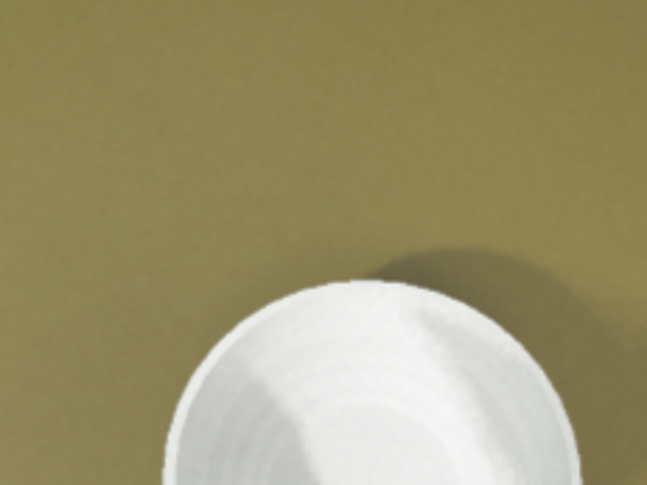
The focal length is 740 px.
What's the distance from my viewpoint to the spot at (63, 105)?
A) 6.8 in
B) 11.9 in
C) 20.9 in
B)
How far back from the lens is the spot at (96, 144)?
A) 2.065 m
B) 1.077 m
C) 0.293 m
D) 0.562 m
C)
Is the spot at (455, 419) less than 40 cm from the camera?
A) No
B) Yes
B)
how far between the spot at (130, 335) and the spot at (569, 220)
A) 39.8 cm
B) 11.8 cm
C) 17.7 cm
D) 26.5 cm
C)
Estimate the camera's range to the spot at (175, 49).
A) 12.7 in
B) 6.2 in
A)
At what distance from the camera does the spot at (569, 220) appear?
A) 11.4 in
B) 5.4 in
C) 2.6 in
A)
